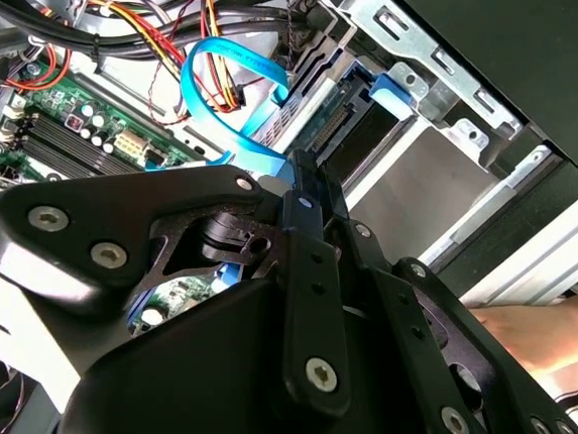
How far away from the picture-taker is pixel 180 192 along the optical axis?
9.4 centimetres

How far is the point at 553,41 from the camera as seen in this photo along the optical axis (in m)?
0.128

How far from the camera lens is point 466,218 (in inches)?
6.62

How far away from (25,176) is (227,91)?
189 mm

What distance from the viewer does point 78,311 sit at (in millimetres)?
69

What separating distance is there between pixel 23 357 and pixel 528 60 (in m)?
0.162

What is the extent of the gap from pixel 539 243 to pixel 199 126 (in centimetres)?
33.5

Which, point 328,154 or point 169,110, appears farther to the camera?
point 169,110

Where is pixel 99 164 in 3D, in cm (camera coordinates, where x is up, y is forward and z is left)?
(4.0, 30.0, 14.4)

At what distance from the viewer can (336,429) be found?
66 mm

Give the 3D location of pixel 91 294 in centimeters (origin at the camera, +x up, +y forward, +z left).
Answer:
(-1.3, 6.6, 3.3)

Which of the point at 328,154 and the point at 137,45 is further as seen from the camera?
the point at 137,45

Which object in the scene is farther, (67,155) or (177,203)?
(67,155)

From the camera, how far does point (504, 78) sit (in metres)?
0.133

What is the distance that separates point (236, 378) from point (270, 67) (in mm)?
157

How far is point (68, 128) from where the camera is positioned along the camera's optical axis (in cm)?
28.8

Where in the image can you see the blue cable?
[217,78]

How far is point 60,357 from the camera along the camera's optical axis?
0.066 m
